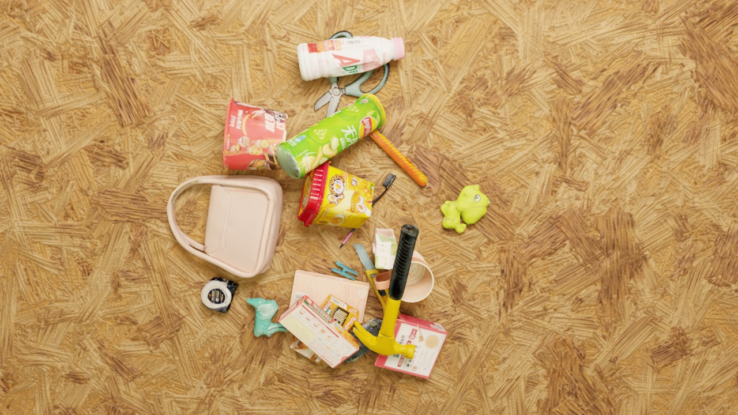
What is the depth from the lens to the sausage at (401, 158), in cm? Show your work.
Edge pixels: (372, 132), (426, 185)
True size parallel to the image plane ~ 15.1 cm
Apparent size = sqrt((426 - 372)**2 + (185 - 132)**2) = 76 px
Focal length ~ 530 px
Depth = focal length * true size / apparent size = 530 * 15.1 / 76 = 105.3 cm
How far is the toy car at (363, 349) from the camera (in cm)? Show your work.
Edge pixels: (376, 318), (354, 361)
True size parallel to the image plane ~ 10.2 cm
Apparent size = sqrt((376 - 354)**2 + (361 - 318)**2) = 48 px
Depth = focal length * true size / apparent size = 530 * 10.2 / 48 = 112.6 cm
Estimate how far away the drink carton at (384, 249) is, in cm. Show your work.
Edge pixels: (386, 228), (383, 269)
True size parallel to the image plane ~ 8.1 cm
Apparent size = sqrt((386 - 383)**2 + (269 - 228)**2) = 41 px
Depth = focal length * true size / apparent size = 530 * 8.1 / 41 = 104.7 cm
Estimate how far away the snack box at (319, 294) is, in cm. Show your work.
Edge pixels: (292, 288), (366, 303)
True size parallel to the image plane ~ 15.8 cm
Apparent size = sqrt((366 - 292)**2 + (303 - 288)**2) = 76 px
Depth = focal length * true size / apparent size = 530 * 15.8 / 76 = 110.2 cm
